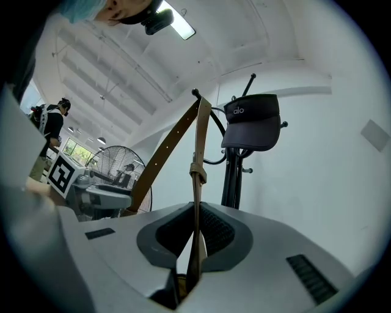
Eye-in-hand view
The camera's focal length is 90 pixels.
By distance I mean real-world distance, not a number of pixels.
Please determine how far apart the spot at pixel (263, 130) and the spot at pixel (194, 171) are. Around 164mm.
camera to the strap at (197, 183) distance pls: Around 111mm.
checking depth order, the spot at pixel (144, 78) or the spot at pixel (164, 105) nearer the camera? The spot at pixel (144, 78).
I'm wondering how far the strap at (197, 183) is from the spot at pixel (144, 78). Around 2890mm.
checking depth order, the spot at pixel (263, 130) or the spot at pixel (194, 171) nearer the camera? The spot at pixel (194, 171).
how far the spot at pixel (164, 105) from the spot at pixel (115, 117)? Around 2387mm.
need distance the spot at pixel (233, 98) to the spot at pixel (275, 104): Around 331mm.
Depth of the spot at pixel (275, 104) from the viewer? Around 158mm.
